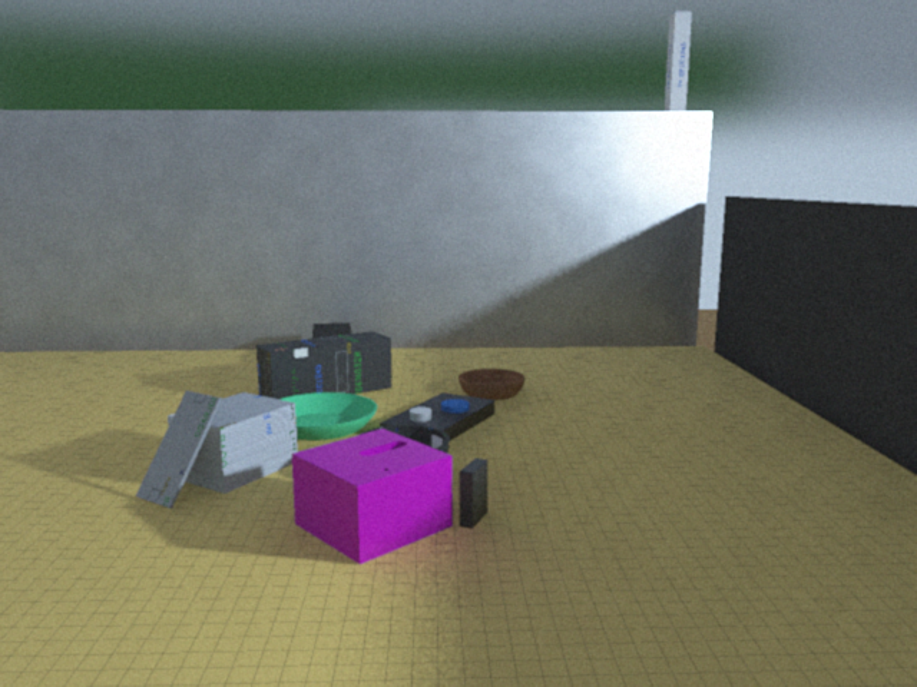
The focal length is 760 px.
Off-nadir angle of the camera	78 deg
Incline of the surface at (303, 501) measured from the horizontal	90 deg
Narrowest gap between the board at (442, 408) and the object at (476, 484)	6.7 inches
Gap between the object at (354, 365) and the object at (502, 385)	3.9 inches
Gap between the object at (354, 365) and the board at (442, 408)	4.5 inches
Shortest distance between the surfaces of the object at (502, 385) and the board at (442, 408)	1.5 inches
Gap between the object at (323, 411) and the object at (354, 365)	1.5 inches
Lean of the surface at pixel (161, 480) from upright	37 deg
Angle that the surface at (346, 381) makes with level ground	90 deg
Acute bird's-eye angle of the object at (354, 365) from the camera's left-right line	33 deg
